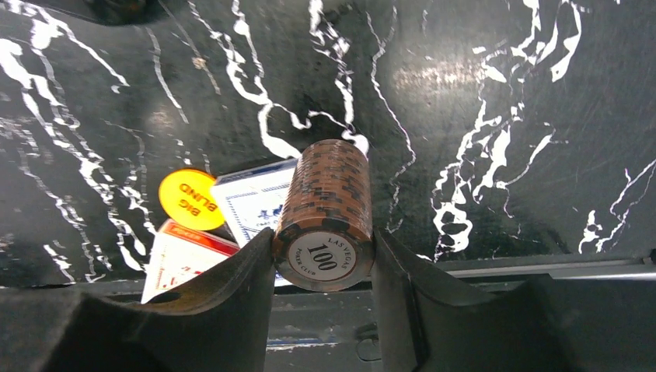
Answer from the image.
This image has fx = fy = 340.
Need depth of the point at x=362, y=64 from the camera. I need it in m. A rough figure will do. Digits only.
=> 0.18
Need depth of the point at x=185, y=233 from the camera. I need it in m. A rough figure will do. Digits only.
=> 0.24
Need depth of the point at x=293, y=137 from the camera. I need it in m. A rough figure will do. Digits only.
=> 0.21
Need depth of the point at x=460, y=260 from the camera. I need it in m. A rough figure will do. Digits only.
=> 0.25
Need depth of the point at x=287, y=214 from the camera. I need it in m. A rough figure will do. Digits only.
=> 0.13
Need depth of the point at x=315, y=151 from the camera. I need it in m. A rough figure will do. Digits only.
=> 0.17
